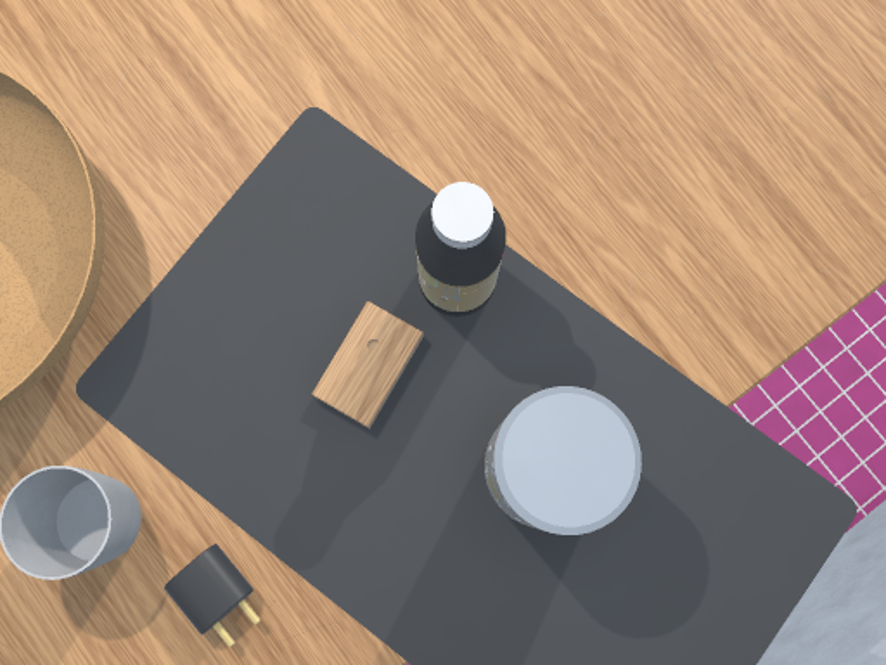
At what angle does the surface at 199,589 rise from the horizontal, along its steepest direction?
0 deg.
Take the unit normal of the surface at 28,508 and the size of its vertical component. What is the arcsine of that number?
4 deg.
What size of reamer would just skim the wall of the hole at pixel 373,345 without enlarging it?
0.8 cm.
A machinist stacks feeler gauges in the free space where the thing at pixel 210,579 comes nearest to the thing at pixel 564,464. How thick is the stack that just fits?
15.0 cm.
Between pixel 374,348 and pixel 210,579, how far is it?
16.4 cm.
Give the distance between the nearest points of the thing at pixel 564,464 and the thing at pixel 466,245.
6.8 cm.
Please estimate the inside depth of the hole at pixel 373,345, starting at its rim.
0.3 cm.
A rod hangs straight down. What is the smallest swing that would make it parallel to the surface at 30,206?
89 deg.
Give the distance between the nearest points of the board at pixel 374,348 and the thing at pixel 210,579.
10.4 cm.
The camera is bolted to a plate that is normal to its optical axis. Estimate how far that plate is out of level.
10 deg.
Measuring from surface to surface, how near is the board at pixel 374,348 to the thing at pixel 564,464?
6.8 cm.
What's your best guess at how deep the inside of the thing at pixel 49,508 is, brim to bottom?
6.3 cm.
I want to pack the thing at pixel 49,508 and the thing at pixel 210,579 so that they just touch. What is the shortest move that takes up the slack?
3.3 cm.
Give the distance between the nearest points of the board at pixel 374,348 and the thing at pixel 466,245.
1.8 cm.
